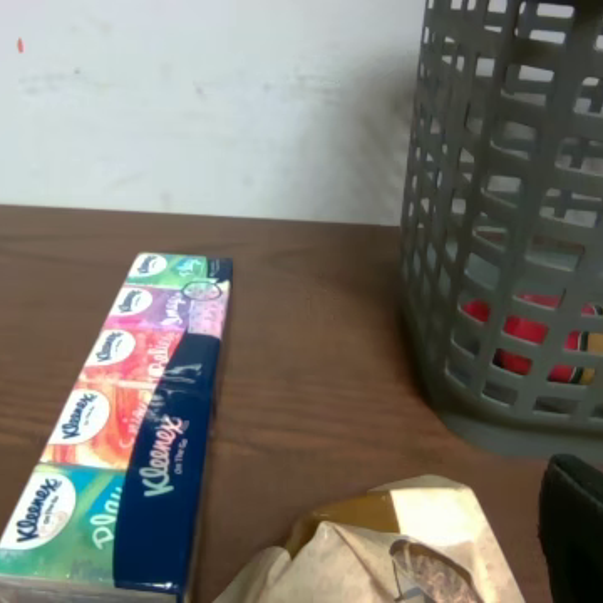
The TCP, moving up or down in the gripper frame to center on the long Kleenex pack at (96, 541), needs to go 10.2 cm down.
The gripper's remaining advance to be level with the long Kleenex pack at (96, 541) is 7.6 cm.
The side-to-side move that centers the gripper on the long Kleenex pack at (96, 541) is 5.4 cm left.
